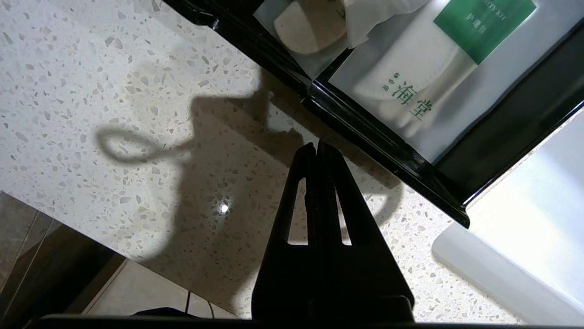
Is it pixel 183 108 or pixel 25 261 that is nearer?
pixel 183 108

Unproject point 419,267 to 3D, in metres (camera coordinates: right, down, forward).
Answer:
(0.086, 0.068, 0.201)

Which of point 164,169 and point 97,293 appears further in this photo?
point 97,293

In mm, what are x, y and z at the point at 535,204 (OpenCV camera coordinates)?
(150, 22, 181)

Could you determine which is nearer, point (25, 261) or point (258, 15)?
point (258, 15)

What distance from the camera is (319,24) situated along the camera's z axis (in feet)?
0.414

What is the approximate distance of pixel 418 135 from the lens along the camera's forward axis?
0.141 metres

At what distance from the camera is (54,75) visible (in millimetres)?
158

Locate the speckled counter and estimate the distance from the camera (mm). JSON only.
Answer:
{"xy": [114, 91], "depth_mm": 160}

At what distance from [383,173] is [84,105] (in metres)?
0.174

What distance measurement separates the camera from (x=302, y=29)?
127 millimetres

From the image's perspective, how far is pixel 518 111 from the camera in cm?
12.5

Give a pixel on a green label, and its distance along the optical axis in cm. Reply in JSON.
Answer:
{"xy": [484, 24], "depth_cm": 12.0}

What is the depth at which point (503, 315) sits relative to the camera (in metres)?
0.216

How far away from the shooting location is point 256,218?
18.9cm

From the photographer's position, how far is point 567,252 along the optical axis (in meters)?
0.195

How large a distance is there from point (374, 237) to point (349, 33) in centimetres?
8.1

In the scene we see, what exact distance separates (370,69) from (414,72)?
1.9 centimetres

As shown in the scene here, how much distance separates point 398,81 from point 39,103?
0.629 feet
